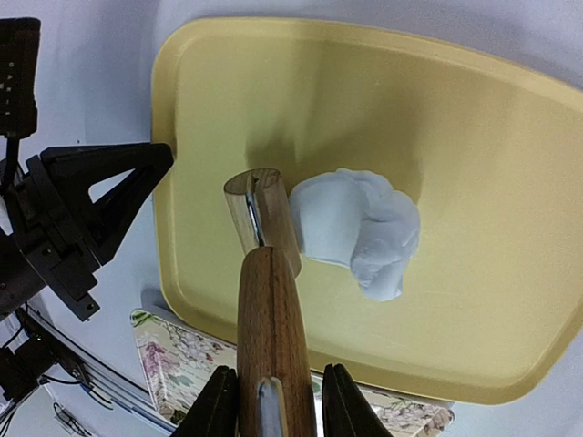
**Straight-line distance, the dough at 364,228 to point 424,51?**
9.3 cm

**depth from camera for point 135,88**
18.8 cm

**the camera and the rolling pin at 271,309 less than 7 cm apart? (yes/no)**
no

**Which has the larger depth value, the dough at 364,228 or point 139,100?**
point 139,100

